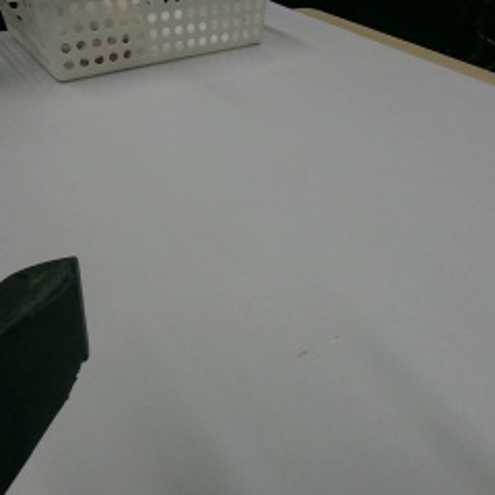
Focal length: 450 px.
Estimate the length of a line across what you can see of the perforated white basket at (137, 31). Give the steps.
Actual size ≈ 24.7 cm
Edge pixels: (19, 41), (258, 41)
Apparent size = 258 - 19 = 239 px
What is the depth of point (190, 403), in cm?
17.9
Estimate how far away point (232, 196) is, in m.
0.287
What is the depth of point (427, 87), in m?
0.445
